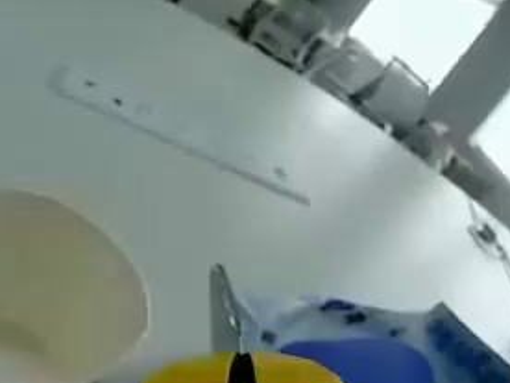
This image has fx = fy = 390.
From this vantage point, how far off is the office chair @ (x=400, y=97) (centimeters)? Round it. 215
